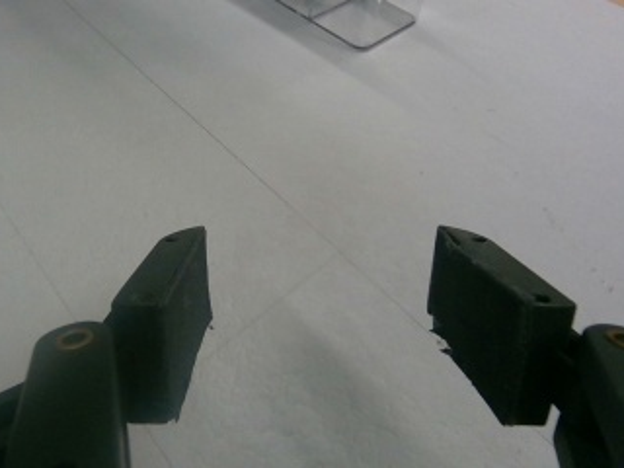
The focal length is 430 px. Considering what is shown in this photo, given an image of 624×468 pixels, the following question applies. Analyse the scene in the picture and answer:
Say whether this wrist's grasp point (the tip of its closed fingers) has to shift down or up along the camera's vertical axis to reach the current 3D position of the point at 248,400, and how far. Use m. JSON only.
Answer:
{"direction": "down", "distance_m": 0.048}

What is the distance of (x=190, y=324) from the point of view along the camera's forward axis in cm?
8.3

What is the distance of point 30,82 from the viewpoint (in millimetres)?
207

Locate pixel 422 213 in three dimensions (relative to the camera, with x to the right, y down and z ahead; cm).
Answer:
(4.7, -0.9, 18.7)

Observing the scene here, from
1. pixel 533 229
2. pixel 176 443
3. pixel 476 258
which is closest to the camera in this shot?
pixel 476 258

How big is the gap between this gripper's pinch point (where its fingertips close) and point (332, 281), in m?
0.05

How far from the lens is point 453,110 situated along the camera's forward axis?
0.23 m

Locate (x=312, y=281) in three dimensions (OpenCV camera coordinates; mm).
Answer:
(0, 18, 163)

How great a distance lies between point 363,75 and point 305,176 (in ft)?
0.27

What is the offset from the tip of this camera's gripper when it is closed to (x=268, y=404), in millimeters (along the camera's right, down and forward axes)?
(-15, 49, 23)

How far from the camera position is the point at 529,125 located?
8.96 inches

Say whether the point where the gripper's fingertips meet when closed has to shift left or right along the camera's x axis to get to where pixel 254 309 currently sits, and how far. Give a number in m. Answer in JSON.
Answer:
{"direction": "left", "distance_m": 0.022}

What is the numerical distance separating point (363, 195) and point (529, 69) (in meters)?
0.15

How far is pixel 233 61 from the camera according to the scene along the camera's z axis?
0.23m

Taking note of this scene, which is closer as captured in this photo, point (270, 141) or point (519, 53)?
point (270, 141)

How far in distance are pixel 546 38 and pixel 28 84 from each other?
0.31 metres

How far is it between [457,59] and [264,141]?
0.439 ft

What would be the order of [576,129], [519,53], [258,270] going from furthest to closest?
1. [519,53]
2. [576,129]
3. [258,270]

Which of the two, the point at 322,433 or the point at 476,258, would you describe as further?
the point at 322,433

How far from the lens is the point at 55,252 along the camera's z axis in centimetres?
15.7

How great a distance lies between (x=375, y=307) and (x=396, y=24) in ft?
0.62

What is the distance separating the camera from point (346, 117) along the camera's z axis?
21.6 centimetres

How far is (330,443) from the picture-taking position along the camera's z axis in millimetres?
132

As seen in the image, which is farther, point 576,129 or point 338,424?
point 576,129

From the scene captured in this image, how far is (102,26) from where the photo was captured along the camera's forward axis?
240 mm

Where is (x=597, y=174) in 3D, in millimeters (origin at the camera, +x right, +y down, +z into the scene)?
(137, -29, 212)
